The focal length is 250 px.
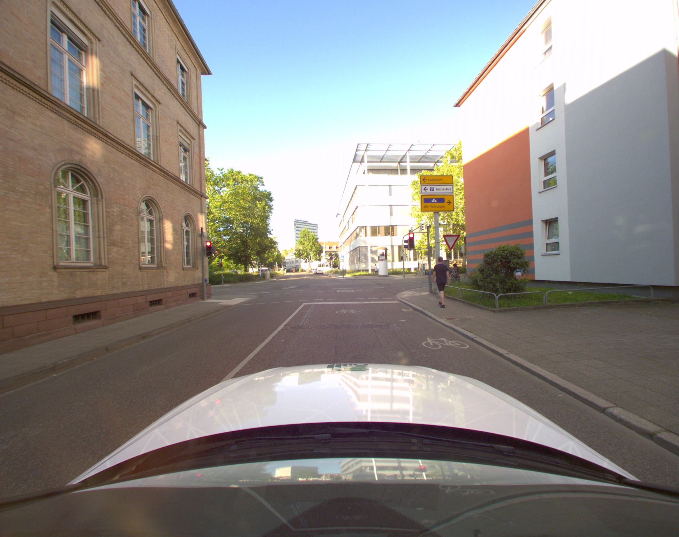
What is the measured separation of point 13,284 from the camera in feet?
18.0

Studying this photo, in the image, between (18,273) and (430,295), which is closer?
(18,273)

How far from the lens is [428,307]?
914 centimetres

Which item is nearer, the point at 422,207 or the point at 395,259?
the point at 422,207

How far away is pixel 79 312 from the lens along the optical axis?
6865 mm

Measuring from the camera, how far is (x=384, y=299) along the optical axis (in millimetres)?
12353

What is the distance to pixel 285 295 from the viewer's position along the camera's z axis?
15.7 metres

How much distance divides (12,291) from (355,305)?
924cm

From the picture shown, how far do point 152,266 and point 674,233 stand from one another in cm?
1752

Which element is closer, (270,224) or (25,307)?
(25,307)

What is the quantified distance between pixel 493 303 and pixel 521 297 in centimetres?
108

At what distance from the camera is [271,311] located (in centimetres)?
971

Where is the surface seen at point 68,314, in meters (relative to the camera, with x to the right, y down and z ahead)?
(-7.14, 1.22, 6.58)

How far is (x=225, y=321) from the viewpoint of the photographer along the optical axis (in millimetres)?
8421

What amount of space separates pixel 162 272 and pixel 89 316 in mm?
3450

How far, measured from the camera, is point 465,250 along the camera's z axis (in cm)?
1862

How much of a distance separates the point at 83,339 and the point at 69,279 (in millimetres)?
1819

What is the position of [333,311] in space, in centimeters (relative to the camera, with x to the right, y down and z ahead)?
(-40, 157, 921)

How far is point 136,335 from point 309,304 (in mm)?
5871

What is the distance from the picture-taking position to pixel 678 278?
23.7 feet

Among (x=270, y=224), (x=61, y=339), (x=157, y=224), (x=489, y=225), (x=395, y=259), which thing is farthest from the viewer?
(x=395, y=259)

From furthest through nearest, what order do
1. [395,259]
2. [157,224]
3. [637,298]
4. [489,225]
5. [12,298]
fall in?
[395,259], [489,225], [157,224], [637,298], [12,298]

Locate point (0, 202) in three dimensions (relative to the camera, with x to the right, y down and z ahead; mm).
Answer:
(-7170, -1317, 5295)
